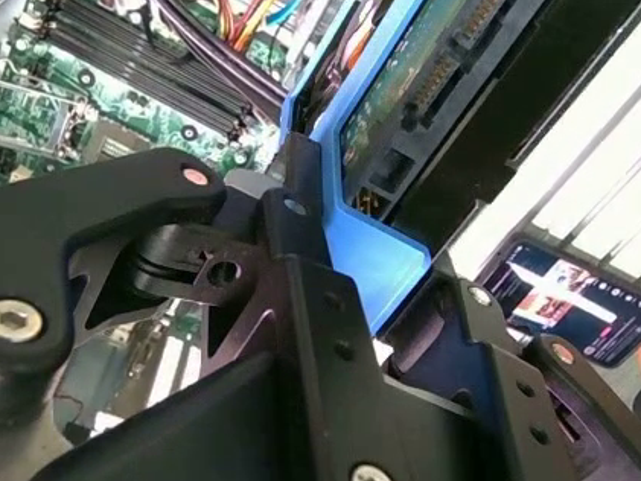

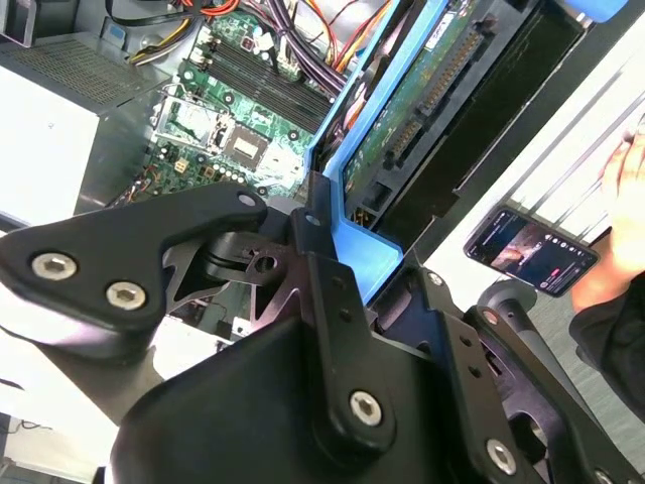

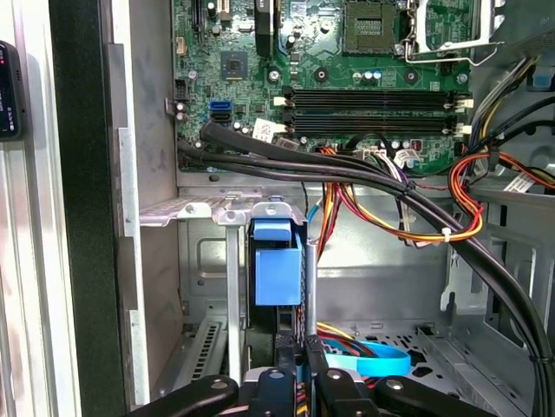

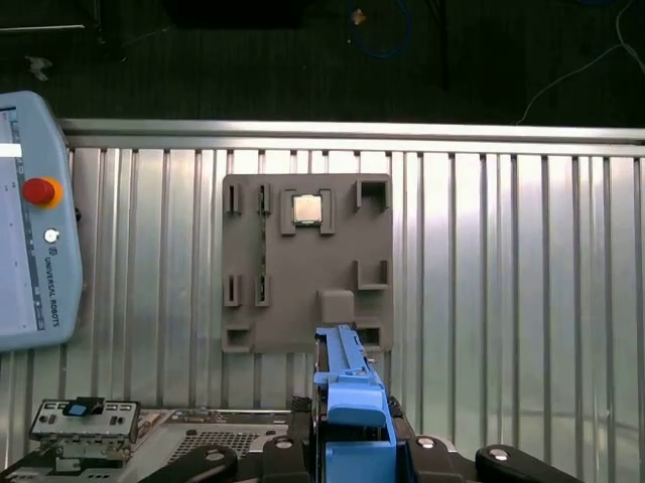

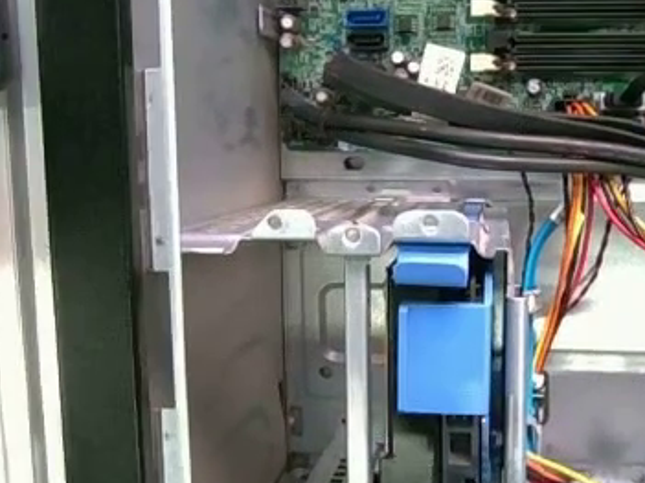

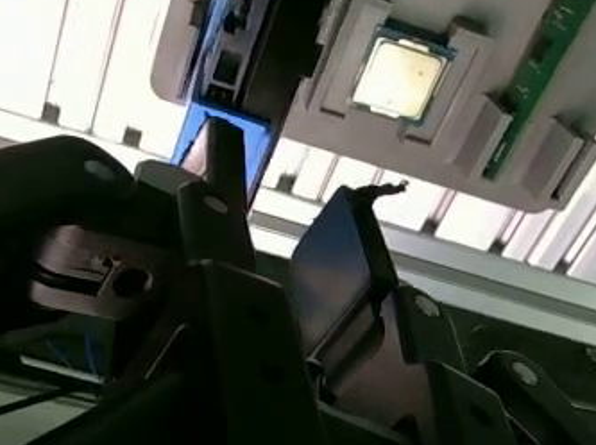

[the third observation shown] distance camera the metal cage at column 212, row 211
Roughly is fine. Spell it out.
Six inches
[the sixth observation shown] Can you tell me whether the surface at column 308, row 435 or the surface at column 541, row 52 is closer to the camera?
The surface at column 308, row 435
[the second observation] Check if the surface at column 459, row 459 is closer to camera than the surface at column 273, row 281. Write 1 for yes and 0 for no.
1
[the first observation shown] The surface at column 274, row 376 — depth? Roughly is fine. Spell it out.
Three inches
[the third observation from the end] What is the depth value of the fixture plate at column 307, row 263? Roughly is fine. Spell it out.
Nineteen inches
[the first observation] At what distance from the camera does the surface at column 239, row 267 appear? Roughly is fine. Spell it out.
Four inches
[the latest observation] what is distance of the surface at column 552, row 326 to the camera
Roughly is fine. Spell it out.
Sixteen inches
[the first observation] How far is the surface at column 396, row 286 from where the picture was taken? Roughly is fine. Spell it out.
Five inches
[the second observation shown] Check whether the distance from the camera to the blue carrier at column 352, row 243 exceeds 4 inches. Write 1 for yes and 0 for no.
1
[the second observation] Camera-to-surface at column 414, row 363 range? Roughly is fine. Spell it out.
Three inches
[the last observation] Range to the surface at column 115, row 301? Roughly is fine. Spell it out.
Four inches
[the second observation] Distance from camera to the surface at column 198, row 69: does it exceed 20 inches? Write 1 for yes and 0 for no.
0
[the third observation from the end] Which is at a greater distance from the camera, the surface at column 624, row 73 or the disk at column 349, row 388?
The surface at column 624, row 73
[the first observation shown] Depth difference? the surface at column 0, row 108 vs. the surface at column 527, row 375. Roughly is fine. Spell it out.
Twelve inches
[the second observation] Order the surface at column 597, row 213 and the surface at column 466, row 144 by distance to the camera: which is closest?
The surface at column 466, row 144
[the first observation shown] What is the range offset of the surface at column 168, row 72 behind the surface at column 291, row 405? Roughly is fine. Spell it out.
Twelve inches
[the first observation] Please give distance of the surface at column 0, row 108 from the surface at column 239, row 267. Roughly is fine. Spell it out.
Fifteen inches
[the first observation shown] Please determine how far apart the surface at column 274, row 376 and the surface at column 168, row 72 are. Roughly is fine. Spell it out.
Thirteen inches
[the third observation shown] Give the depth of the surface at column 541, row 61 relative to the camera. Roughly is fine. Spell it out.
Eleven inches
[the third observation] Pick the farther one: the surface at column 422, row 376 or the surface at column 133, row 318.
The surface at column 422, row 376
